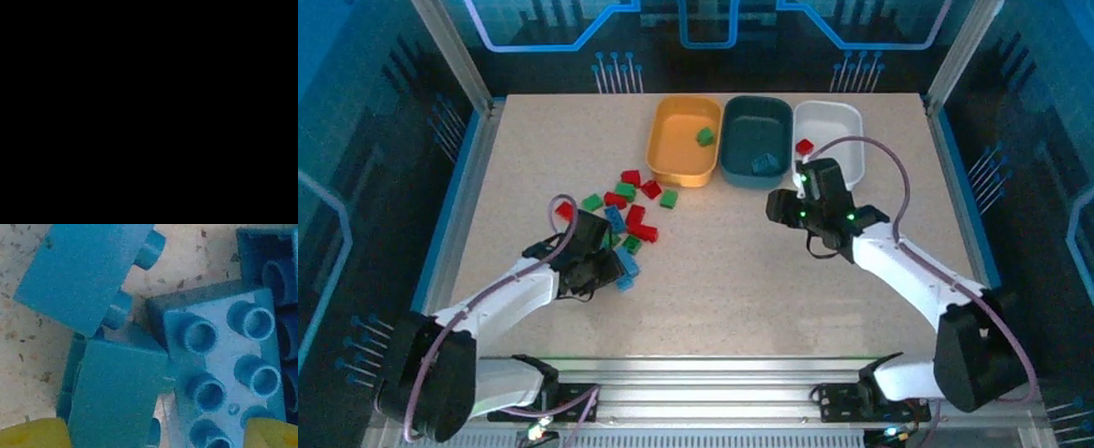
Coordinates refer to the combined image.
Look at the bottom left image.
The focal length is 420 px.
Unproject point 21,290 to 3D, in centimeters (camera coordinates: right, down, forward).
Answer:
(-2.6, -1.0, 8.5)

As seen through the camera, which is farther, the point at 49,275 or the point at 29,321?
the point at 29,321

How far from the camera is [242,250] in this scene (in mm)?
124

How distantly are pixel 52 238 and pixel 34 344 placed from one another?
0.045m

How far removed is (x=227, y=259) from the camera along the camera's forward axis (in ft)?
0.418

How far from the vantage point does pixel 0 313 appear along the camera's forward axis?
0.379 ft

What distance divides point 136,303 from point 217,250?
30 millimetres

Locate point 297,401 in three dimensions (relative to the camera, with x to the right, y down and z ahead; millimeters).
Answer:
(40, 17, 113)

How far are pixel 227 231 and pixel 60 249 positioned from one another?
60mm

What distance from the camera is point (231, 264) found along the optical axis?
12.8 centimetres

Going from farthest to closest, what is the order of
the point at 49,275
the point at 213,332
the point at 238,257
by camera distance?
the point at 238,257
the point at 213,332
the point at 49,275

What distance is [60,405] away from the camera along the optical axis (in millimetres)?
106

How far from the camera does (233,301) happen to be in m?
0.108

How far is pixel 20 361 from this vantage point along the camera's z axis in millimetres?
120

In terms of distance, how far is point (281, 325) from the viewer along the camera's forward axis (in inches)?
4.55

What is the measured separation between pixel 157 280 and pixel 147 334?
0.070 feet

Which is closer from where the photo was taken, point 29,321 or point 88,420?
point 88,420
